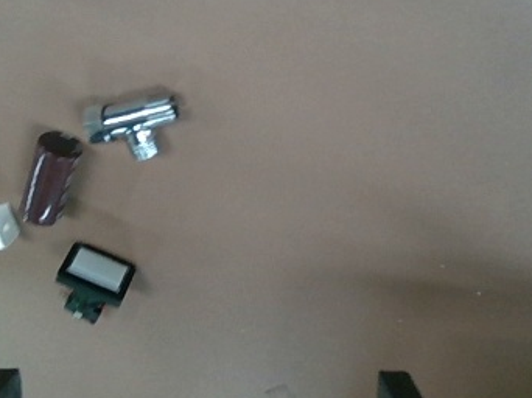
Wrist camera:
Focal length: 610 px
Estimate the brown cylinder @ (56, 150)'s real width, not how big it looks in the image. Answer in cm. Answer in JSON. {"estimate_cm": 2.6}
